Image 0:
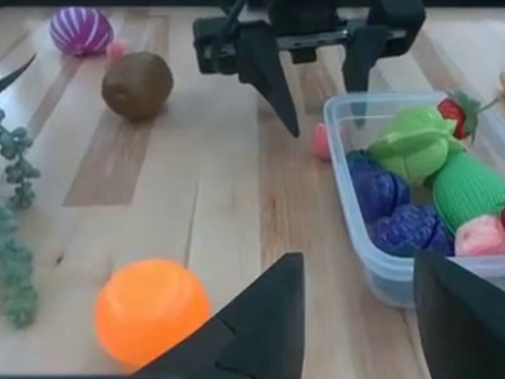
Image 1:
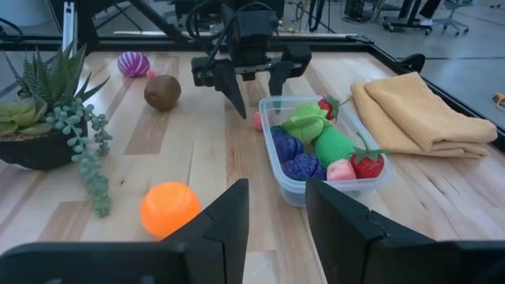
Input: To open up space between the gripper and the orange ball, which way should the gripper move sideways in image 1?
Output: Right
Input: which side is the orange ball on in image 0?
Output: Left
